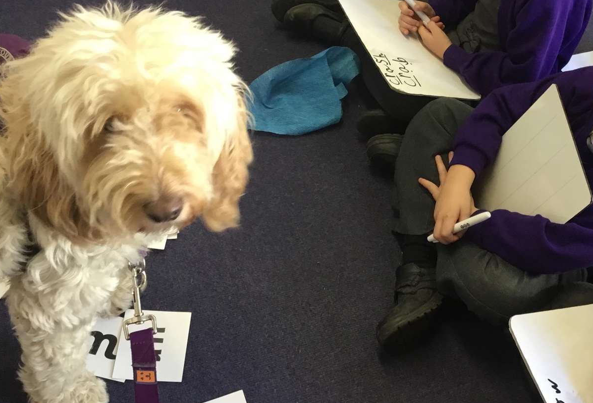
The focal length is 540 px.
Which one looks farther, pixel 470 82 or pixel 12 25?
pixel 12 25

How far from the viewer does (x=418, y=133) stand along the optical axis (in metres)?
1.49

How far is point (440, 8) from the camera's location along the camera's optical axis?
170 centimetres

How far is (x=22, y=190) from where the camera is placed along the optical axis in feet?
2.69

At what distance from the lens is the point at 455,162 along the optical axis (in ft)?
4.42

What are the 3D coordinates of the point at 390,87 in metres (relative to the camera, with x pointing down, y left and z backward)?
(-0.35, -0.29, -1.62)

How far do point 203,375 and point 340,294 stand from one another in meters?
0.40

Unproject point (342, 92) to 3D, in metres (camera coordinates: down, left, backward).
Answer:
(-0.37, -0.15, -1.80)

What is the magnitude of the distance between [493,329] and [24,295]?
43.4 inches

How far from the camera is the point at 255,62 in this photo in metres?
1.89

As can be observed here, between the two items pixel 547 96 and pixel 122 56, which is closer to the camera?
pixel 122 56

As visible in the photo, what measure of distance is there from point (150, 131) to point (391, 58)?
3.21ft

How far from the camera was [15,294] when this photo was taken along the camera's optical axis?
998mm

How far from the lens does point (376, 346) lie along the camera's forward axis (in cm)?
139

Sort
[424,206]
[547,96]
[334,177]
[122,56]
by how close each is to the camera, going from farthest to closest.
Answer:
[334,177]
[424,206]
[547,96]
[122,56]

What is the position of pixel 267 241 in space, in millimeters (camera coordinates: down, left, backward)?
(111, 79, -1531)

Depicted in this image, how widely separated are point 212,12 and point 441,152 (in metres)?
1.06

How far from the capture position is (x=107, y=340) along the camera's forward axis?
1.33 metres

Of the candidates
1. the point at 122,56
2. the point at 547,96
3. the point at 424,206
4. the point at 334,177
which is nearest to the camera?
the point at 122,56

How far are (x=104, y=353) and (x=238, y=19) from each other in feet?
4.15

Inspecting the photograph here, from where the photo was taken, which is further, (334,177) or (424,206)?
(334,177)

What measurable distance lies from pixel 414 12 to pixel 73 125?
4.14 ft

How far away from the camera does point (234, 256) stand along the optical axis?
1.50m
